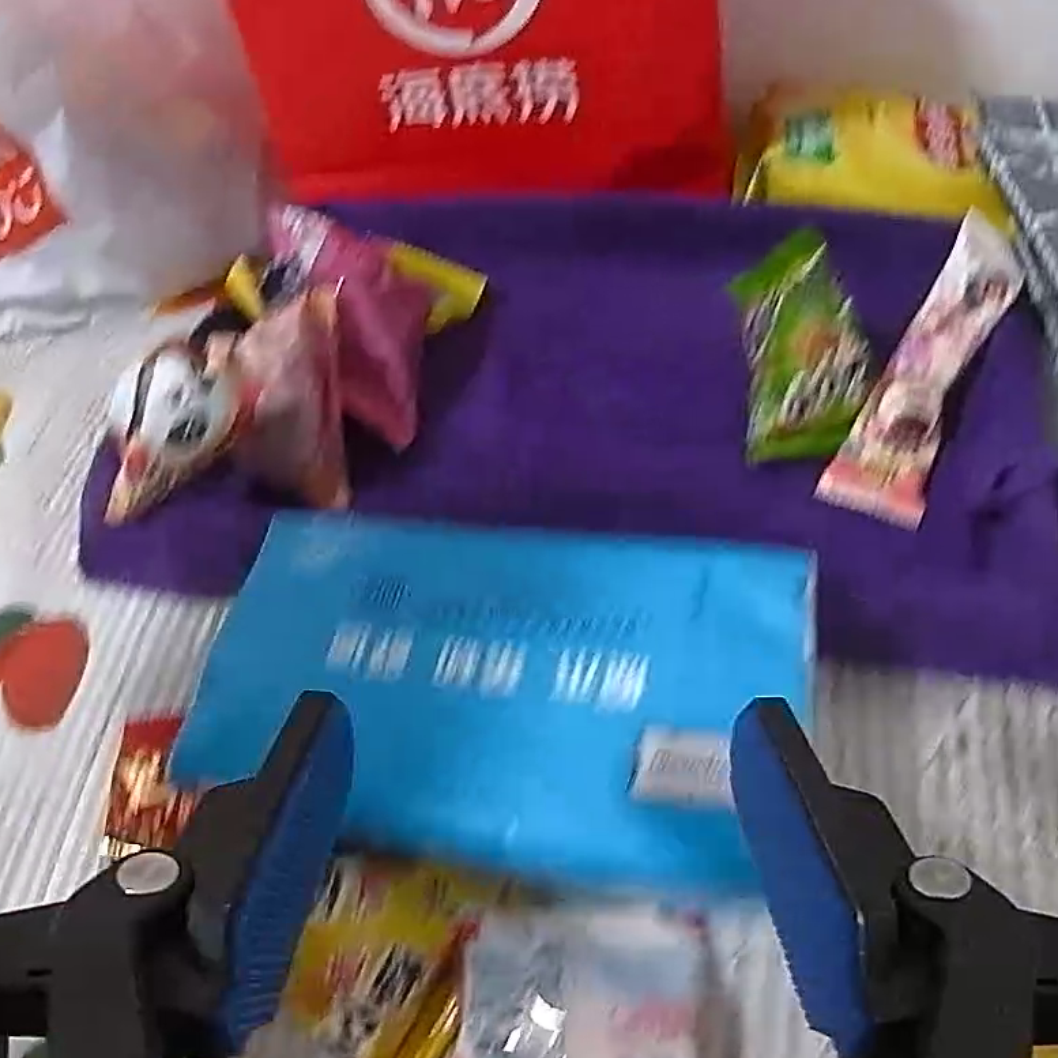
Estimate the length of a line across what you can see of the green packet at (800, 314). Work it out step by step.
Real size ≈ 8.1 cm
Edges: (792, 234), (815, 457)
Apparent size = √((815 - 792)² + (457 - 234)²) = 224 px
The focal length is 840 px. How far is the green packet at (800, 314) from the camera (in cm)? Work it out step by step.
Distance from the camera = focal length · real size / apparent size = 840 · 8.1 / 224 = 30.4 cm
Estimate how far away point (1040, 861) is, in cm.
19.0
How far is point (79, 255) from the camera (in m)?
0.402
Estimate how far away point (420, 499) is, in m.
0.310
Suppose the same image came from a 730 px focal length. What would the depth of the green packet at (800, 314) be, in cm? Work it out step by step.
Distance from the camera = focal length · real size / apparent size = 730 · 8.1 / 224 = 26.4 cm
